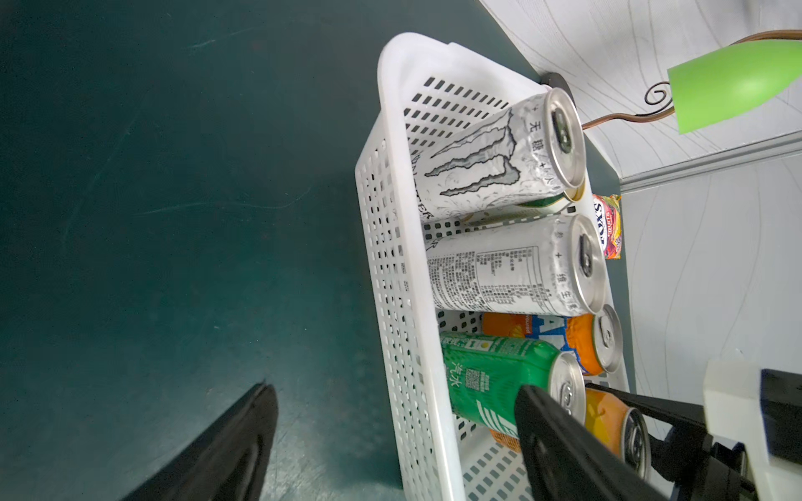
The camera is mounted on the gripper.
the orange can near (589, 336) offset from gripper (L/R):
15 cm to the right
the orange can near (589, 336) z-depth:
23 cm
tool tip to the basket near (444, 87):
18 cm
